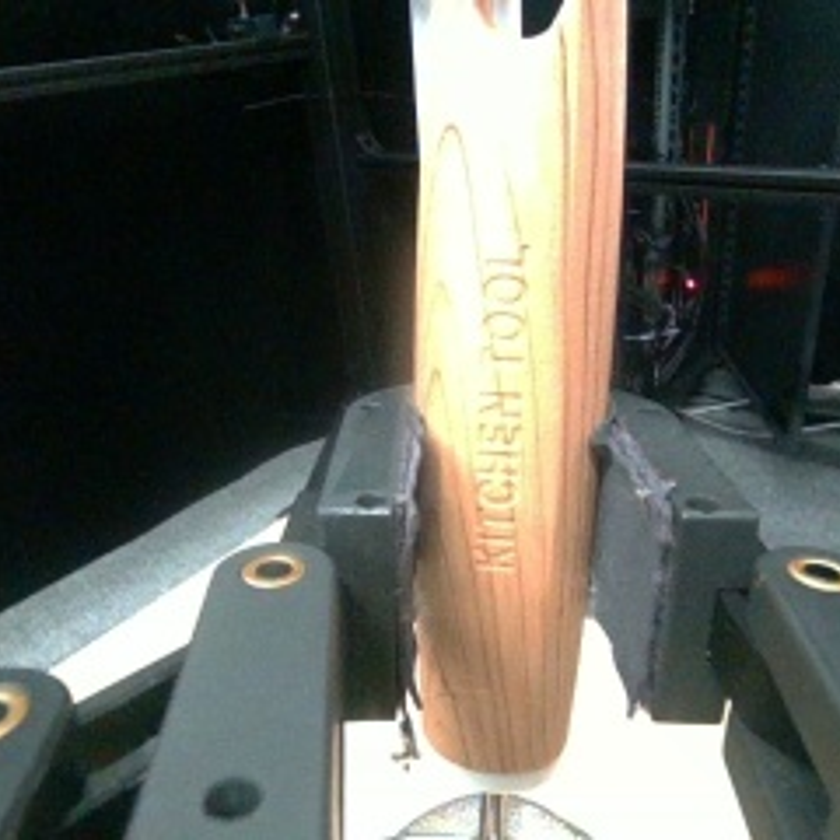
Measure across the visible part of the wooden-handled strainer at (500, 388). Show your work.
Real size ≈ 2.5 cm
Opposite edges: (414, 388), (607, 388)
Size in the image = 607 - 414 = 193 px
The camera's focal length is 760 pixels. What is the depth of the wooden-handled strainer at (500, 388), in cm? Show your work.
Depth = focal length · real size / size in the image = 760 · 2.5 / 193 = 9.8 cm
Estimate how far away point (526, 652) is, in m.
0.099
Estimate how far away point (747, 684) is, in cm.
7.3
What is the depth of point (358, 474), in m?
0.085
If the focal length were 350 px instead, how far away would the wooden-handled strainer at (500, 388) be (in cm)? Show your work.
Depth = focal length · real size / size in the image = 350 · 2.5 / 193 = 4.5 cm
